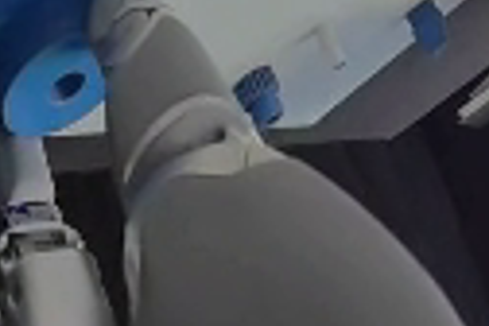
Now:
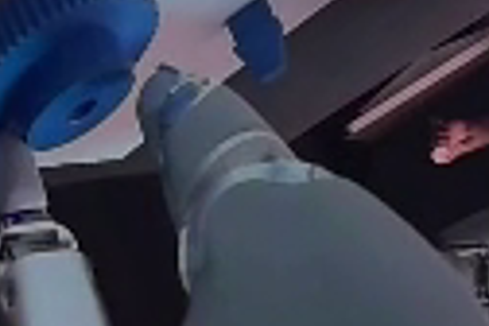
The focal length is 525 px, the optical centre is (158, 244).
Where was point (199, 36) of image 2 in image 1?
[389, 27]
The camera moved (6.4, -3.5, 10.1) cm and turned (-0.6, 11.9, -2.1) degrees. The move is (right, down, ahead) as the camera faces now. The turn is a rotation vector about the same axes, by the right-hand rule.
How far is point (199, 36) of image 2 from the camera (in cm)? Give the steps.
In image 1: (389, 27)
Lens distortion: too large to triangulate
Estimated depth: about 21.5 cm
